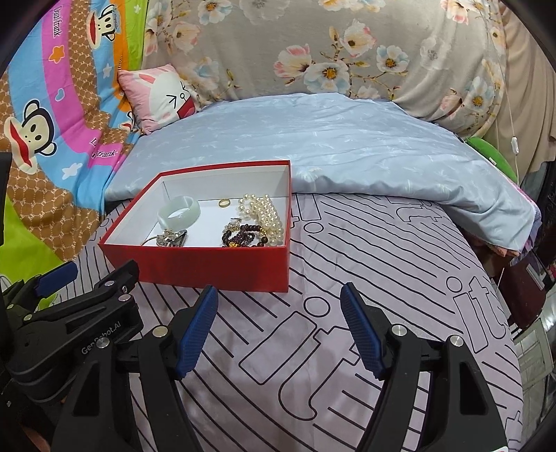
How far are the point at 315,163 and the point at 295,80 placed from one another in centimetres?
78.4

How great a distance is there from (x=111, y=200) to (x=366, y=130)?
0.691 metres

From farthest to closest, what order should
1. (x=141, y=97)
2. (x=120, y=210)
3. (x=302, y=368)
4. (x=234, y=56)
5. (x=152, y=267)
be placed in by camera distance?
(x=234, y=56) → (x=141, y=97) → (x=120, y=210) → (x=152, y=267) → (x=302, y=368)

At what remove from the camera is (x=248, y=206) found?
301mm

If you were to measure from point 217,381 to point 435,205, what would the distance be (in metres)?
0.435

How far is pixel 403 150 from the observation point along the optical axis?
0.438 m

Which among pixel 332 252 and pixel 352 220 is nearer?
pixel 332 252

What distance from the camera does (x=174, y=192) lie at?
351 millimetres

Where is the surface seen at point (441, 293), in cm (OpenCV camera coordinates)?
(18.6, 6.8, 18.9)

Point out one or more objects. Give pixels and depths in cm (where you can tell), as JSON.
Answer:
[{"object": "pale green bangle", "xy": [179, 210]}, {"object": "light blue quilt", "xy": [346, 148], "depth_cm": 42.3}, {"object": "dark bead bracelet", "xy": [242, 239]}, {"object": "pearl strand", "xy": [263, 212]}, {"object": "red box", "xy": [216, 265], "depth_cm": 19.2}, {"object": "small pink pillow", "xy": [159, 94], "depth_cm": 66.7}]

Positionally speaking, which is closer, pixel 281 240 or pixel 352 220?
pixel 281 240

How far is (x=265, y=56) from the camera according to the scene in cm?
74.7

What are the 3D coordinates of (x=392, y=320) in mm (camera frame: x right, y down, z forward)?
(112, 85, 179)

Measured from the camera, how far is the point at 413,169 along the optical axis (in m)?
0.360

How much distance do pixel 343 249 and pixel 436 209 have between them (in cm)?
23.1

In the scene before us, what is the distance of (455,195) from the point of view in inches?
12.15

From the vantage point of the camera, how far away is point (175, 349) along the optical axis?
0.066m

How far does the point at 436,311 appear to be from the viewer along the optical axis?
17.4 cm
